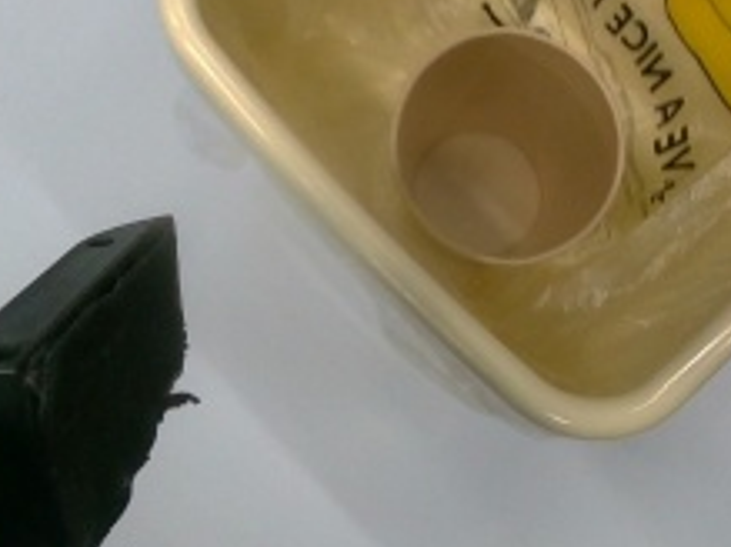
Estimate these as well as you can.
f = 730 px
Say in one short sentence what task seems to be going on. The gripper seems to be placing a cup into a bin or picking one out of it.
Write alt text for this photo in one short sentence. A light brown cup sits in a cream-coloured container with a printed plastic bag, near a black gripper finger.
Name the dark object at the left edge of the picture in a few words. a black gripper finger
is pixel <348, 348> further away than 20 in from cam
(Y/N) N
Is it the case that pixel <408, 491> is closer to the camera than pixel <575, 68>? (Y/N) N
